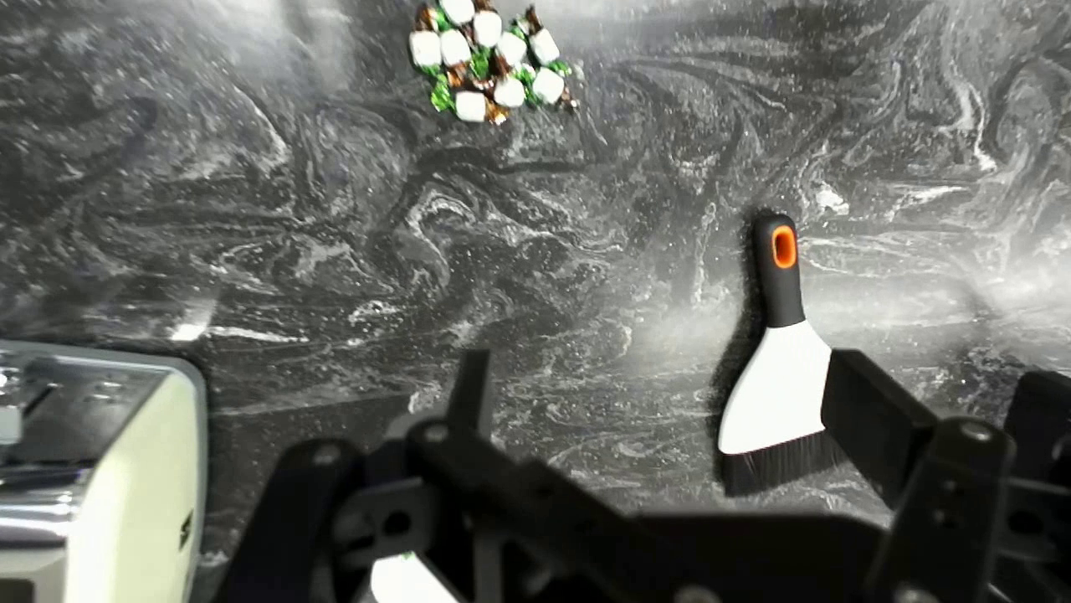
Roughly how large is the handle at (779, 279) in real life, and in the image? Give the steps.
Actual size ~ 10.7 cm
Edge pixels: (773, 215), (784, 326)
Size in pixels = sqrt((784 - 773)**2 + (326 - 215)**2) = 112 px
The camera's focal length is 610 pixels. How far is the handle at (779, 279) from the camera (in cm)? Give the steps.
Depth = focal length * actual size / size in pixels = 610 * 10.7 / 112 = 58.3 cm
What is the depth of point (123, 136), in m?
0.43
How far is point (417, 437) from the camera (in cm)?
11.2
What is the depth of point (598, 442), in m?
0.60
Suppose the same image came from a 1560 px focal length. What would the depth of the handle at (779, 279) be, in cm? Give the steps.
Depth = focal length * actual size / size in pixels = 1560 * 10.7 / 112 = 149.0 cm
